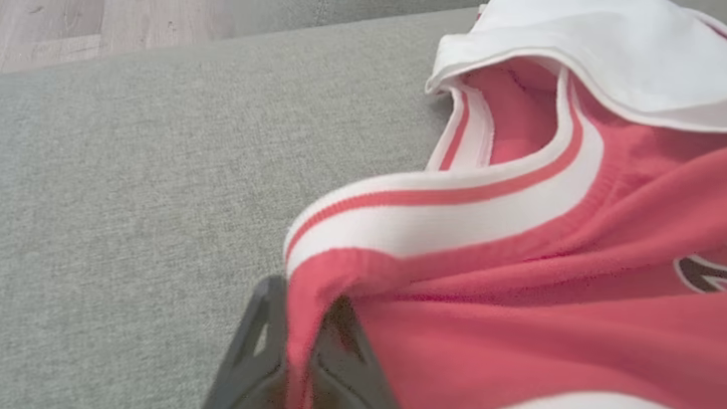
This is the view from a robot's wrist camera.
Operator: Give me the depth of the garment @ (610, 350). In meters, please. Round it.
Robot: approximately 0.12 m
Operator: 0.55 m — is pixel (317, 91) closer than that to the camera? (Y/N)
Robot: Y
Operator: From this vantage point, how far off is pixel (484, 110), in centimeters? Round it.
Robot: approximately 20 cm
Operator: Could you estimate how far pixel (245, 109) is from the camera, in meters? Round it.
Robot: approximately 0.21 m
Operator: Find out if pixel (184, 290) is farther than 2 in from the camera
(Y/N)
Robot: Y
